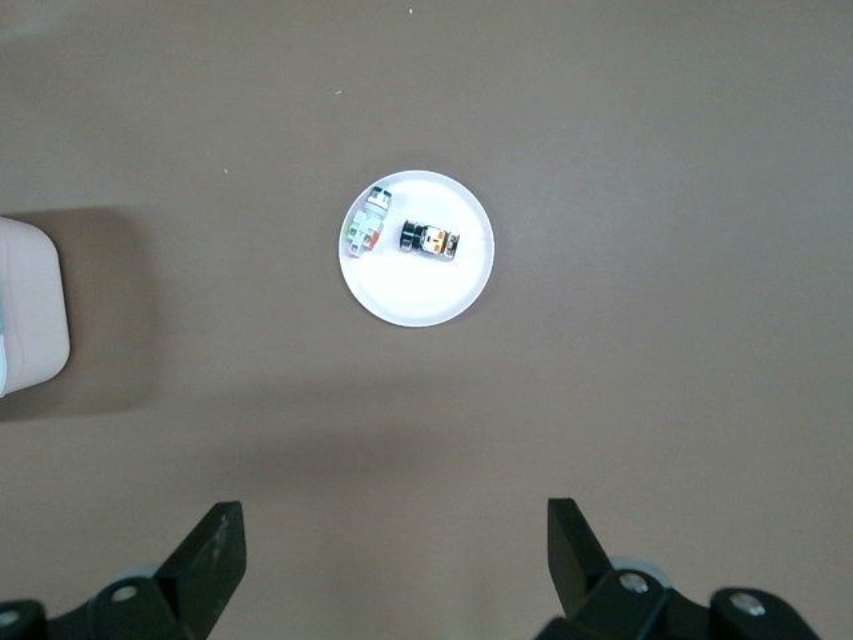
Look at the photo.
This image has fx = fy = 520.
### the plate, width
7.3 in

### How far does the camera sit from the plate?
24.8 in

